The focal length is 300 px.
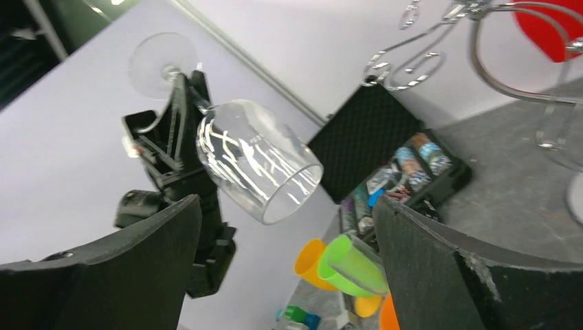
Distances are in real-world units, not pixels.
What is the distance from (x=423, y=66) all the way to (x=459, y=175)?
0.300 m

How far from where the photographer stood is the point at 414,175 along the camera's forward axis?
0.636m

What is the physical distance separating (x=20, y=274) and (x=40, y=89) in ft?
3.294

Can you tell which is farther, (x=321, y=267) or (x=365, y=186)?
(x=365, y=186)

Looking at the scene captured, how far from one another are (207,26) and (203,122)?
91.4 centimetres

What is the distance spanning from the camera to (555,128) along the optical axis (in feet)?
1.648

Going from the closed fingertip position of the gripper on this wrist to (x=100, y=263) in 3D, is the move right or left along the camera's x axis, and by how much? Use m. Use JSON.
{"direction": "left", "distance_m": 0.043}

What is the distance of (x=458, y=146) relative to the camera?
685 millimetres

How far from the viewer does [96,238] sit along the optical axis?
31.07 inches

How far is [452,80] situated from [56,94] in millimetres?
1036

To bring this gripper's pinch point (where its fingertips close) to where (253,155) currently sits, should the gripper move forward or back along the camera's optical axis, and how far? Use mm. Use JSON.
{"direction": "forward", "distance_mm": 45}

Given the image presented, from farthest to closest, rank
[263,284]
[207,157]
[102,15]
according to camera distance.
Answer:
1. [102,15]
2. [263,284]
3. [207,157]

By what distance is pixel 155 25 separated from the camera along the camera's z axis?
3.106ft

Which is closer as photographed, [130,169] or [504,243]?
[504,243]

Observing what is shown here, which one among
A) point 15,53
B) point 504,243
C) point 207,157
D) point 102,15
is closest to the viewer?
point 207,157

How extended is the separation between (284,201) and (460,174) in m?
0.498

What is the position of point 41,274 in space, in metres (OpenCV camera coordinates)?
(-0.045, 0.020, 0.053)

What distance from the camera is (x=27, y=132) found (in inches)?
30.26

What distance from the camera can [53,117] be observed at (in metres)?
0.797

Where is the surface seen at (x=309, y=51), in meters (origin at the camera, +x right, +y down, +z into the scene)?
(0.056, -0.339, 0.875)

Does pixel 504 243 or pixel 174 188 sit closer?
pixel 174 188

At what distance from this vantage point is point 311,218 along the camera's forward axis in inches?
41.05

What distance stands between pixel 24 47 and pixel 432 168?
2.820m

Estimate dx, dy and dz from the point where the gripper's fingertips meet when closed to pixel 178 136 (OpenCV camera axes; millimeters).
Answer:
(-101, -44, 124)

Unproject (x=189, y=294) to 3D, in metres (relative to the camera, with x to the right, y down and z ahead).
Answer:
(-0.129, 0.165, 0.379)

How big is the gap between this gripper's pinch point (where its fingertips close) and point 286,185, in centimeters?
4.3

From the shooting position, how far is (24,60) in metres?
2.205
